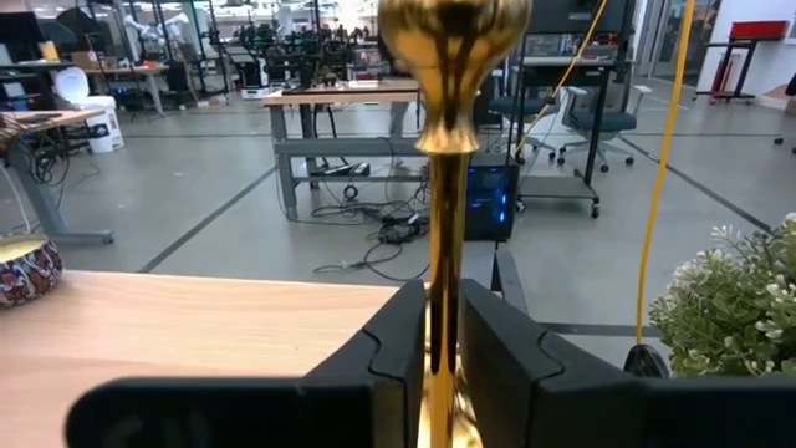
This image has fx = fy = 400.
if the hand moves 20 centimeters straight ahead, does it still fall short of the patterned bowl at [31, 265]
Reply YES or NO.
NO
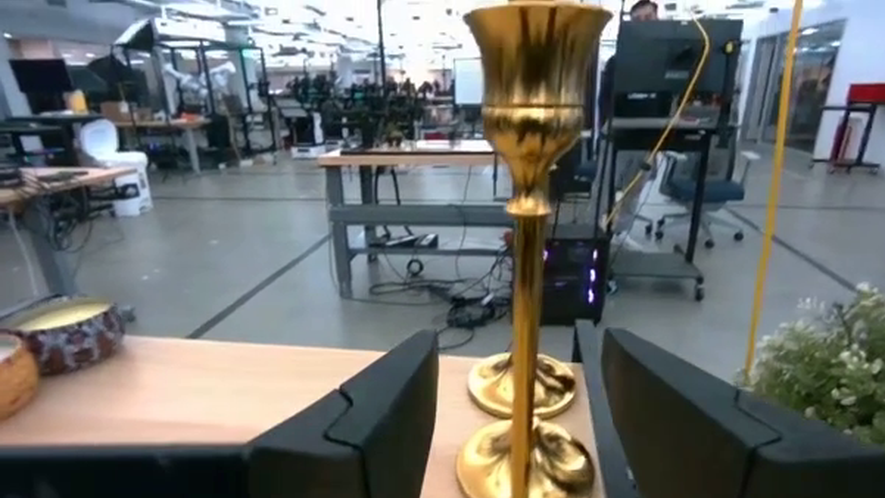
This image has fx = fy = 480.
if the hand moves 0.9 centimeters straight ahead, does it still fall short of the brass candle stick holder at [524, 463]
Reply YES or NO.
YES
